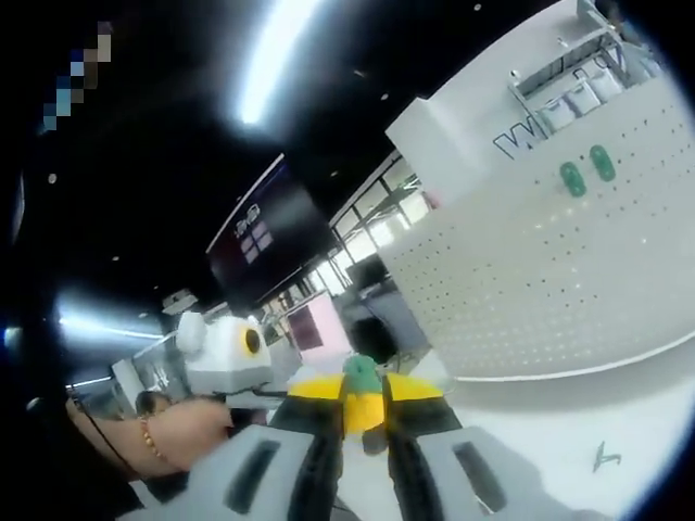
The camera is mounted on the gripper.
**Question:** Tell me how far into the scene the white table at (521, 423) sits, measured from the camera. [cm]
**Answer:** 24.2 cm

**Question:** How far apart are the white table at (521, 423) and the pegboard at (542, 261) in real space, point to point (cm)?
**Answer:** 26.9 cm

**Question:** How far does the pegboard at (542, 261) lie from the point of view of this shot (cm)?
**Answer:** 25.0 cm

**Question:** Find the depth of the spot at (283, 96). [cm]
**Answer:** 167.4 cm

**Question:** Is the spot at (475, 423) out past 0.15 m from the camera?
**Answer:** yes

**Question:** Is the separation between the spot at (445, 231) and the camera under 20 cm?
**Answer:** no

